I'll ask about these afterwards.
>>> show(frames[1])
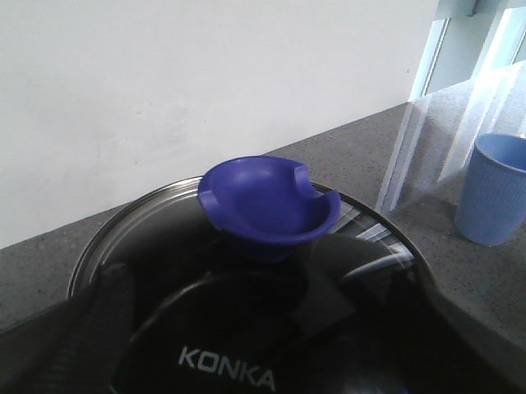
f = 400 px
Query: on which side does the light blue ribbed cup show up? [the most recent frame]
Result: right
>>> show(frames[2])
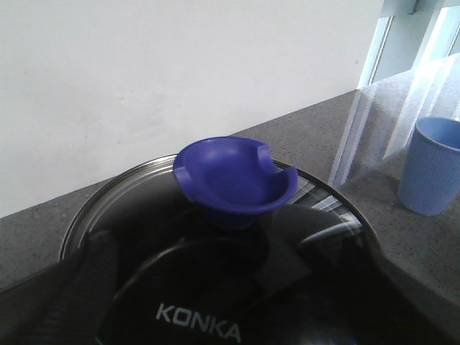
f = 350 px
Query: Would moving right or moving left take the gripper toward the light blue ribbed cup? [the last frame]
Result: right
